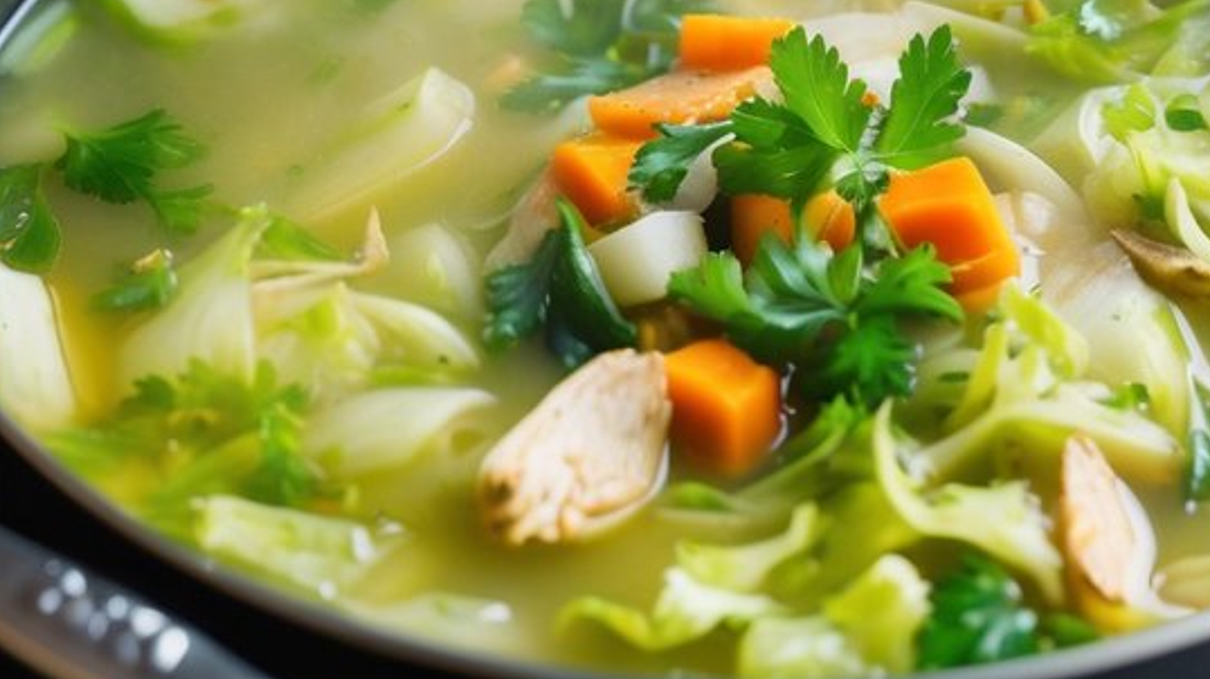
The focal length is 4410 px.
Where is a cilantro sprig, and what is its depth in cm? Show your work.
Position in the image: (824, 127)
Edges: (633, 176), (965, 88)
Apparent size = √((965 − 633)² + (176 − 88)²) = 343 px
Real size ≈ 5.0 cm
Distance from the camera = focal length × real size / apparent size = 4410 × 5.0 / 343 = 64.3 cm
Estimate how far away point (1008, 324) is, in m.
0.626
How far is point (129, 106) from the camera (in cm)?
70.3
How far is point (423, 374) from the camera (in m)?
0.640
